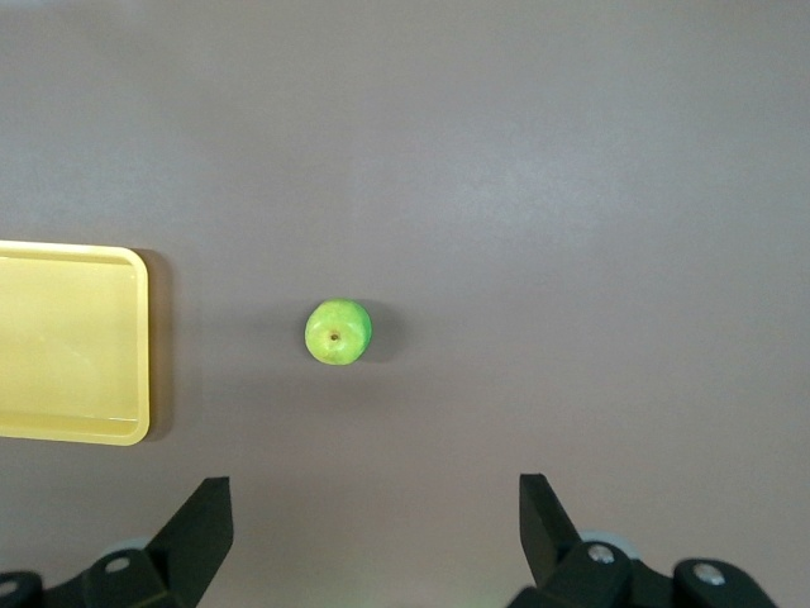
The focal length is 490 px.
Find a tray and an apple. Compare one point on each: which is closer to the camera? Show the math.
Tray: at (74, 300), depth ≈ 65.2 cm
Apple: at (338, 326), depth ≈ 57.0 cm
Comparison: 57.0 < 65.2
Answer: apple
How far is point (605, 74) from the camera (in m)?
0.583
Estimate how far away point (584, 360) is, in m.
0.627
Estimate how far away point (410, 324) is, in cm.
63.6
